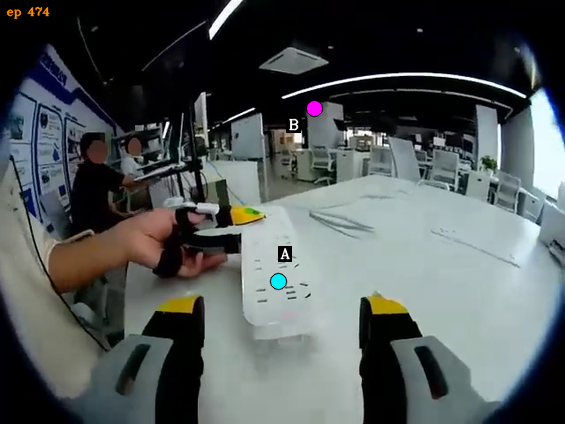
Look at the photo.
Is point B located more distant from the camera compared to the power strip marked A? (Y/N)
Y
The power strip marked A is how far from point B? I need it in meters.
6.78 m
